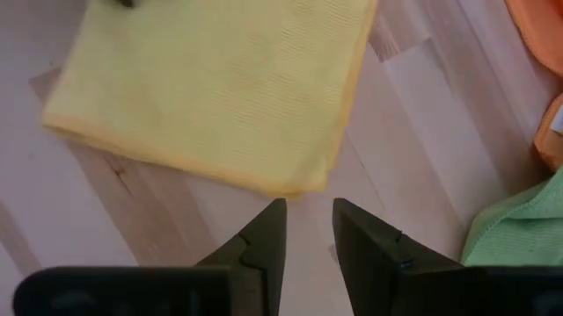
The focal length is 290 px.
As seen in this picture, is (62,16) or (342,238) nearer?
(342,238)

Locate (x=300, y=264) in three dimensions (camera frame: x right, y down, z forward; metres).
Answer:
(0.011, 0.059, 0.160)

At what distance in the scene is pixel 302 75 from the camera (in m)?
0.162

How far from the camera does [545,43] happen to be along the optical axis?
204 millimetres

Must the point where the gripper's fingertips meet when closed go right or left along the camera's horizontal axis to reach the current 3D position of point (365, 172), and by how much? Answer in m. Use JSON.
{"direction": "right", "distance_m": 0.041}

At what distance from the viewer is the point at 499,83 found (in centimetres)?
19.9

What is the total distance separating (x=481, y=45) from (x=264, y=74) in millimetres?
158

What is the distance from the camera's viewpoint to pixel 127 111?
14.1cm

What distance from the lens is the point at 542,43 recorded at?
20.4 centimetres

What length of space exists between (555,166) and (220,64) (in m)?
0.232

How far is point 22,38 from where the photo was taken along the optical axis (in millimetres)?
135

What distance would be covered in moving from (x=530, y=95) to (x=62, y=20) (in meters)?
0.297

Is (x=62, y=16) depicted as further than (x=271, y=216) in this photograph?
Yes

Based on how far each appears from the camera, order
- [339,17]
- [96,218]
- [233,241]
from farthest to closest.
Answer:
1. [339,17]
2. [96,218]
3. [233,241]

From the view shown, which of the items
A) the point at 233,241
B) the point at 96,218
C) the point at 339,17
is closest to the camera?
the point at 233,241

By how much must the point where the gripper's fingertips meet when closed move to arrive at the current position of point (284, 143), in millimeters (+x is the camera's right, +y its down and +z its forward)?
(-8, -27, 49)

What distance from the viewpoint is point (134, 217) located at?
14.2 centimetres

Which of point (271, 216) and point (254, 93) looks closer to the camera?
point (271, 216)

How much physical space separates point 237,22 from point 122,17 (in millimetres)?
58

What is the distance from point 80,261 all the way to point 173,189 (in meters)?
0.054

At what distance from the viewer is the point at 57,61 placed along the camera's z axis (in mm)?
137

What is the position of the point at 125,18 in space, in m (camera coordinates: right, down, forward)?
(-0.078, -0.071, 0.143)

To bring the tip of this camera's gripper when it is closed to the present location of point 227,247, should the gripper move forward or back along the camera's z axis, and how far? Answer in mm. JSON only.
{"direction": "back", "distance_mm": 43}

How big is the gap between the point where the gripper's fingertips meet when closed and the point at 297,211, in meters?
0.054

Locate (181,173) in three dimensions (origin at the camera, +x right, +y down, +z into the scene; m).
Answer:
(-0.051, 0.007, 0.148)

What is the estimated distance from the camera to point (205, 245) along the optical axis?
149mm

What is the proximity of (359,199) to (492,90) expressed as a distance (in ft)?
0.415
